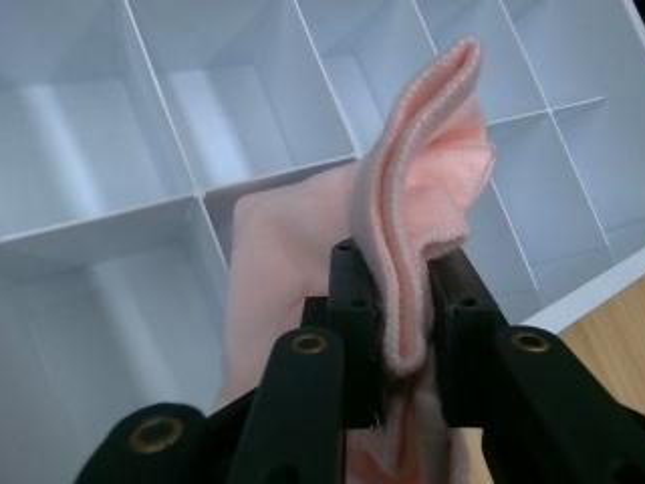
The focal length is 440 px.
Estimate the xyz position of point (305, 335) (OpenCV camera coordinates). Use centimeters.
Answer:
(-0.3, 1.5, 7.0)

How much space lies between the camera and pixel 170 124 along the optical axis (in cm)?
13.9

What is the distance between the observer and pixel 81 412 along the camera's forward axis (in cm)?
15.8

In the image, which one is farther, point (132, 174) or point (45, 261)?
point (132, 174)

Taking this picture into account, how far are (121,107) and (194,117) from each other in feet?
0.093

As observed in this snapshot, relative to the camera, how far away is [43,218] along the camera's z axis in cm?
16.7

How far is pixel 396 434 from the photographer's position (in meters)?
0.078

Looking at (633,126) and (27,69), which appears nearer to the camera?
(27,69)

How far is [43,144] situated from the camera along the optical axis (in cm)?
17.3

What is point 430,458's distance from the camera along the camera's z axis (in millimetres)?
76

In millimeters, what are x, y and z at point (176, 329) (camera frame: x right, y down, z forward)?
(-56, 34, 175)

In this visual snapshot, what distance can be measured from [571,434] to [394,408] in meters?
0.036

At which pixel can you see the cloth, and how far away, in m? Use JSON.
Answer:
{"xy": [416, 232], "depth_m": 0.086}

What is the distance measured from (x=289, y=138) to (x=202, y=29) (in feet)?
0.183

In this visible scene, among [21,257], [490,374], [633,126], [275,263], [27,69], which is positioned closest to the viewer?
[490,374]

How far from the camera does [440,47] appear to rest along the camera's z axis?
0.833ft

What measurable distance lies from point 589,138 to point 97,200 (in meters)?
0.259

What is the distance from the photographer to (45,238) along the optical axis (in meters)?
0.126
